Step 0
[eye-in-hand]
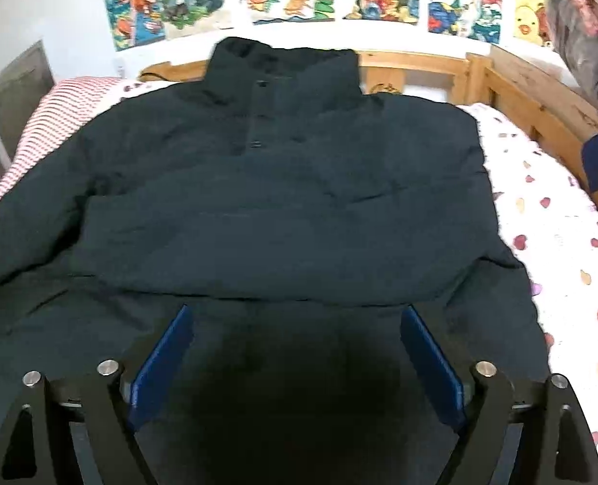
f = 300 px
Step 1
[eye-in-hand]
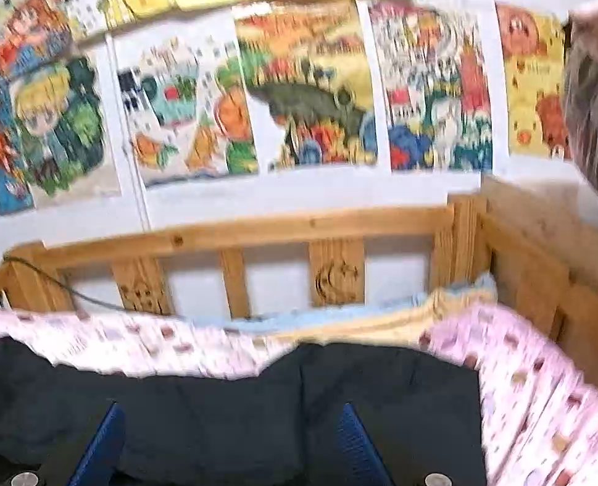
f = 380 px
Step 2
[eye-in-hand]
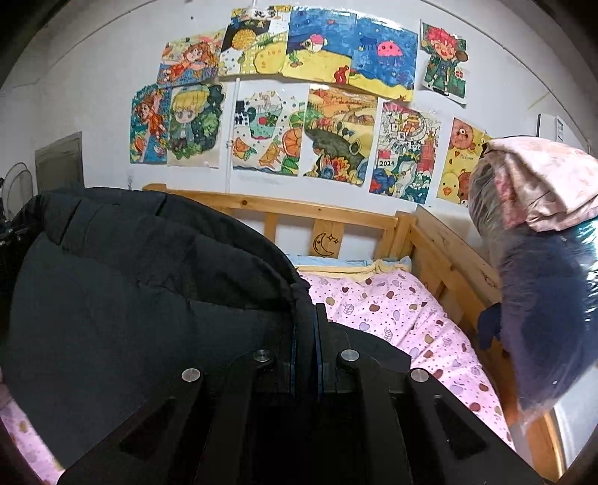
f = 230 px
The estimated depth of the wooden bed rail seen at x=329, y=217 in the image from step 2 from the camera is 33 inches.
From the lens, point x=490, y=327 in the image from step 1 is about 14 inches away.
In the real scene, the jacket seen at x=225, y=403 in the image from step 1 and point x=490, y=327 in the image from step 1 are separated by 11 inches, point to point.
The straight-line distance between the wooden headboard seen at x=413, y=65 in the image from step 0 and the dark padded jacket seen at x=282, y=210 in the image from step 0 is 29 inches.
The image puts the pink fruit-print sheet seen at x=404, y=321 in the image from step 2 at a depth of 14 inches.
